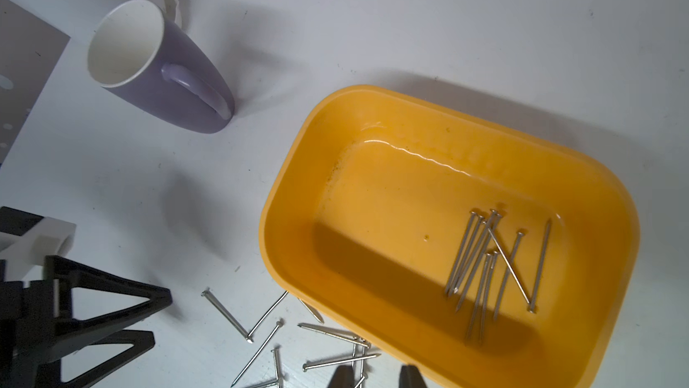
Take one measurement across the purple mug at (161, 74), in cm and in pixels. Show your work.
True size ≈ 7.4 cm
Edges: (132, 104), (193, 42)
Size in pixels = √((193 − 132)² + (104 − 42)²) = 87 px
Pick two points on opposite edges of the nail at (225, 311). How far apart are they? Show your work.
True size ≈ 7.0 cm
Edges: (204, 290), (250, 337)
Size in pixels = √((250 − 204)² + (337 − 290)²) = 66 px
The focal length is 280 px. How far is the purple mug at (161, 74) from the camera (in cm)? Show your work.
Depth = focal length × true size / size in pixels = 280 × 7.4 / 87 = 23.8 cm
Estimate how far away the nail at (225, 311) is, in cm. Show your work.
Depth = focal length × true size / size in pixels = 280 × 7.0 / 66 = 29.7 cm
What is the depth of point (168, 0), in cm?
35.6
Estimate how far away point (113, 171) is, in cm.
34.8
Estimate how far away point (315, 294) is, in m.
0.21
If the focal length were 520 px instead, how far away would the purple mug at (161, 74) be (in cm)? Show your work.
Depth = focal length × true size / size in pixels = 520 × 7.4 / 87 = 44.2 cm
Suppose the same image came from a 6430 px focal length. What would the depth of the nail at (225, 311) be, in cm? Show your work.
Depth = focal length × true size / size in pixels = 6430 × 7.0 / 66 = 682.0 cm
